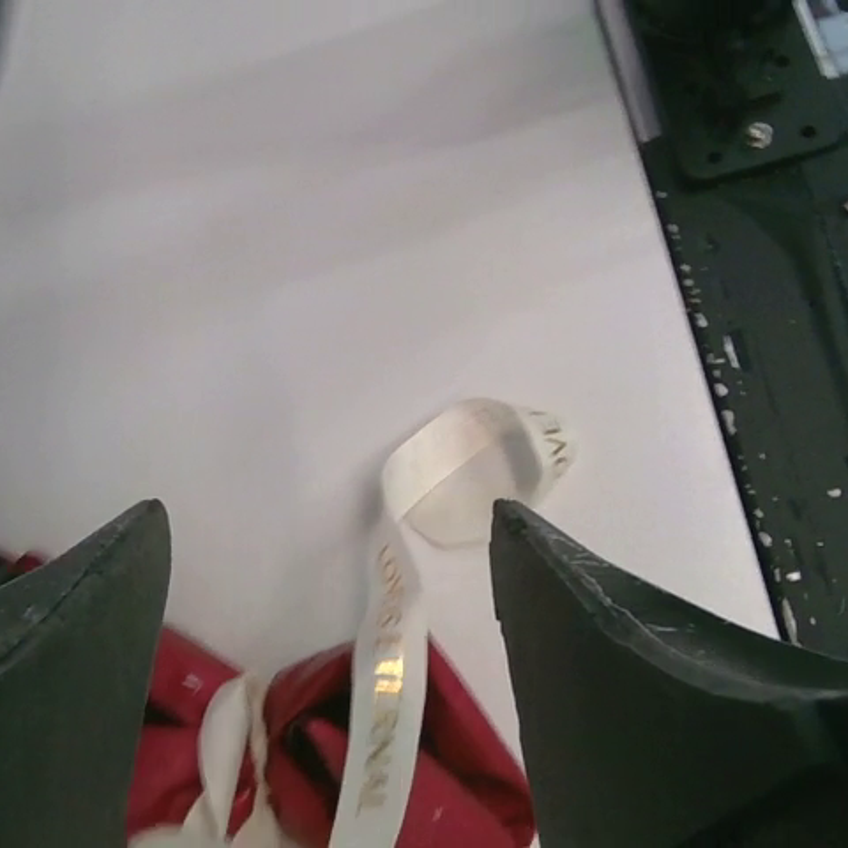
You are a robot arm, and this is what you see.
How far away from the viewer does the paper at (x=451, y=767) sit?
28.2 centimeters
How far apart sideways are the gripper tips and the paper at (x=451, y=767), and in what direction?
Right: 4.5 centimeters
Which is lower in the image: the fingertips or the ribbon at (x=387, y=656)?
The ribbon at (x=387, y=656)
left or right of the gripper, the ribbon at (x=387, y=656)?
Right
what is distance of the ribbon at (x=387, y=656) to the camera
25.9 centimeters
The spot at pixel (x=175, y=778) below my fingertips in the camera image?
Yes
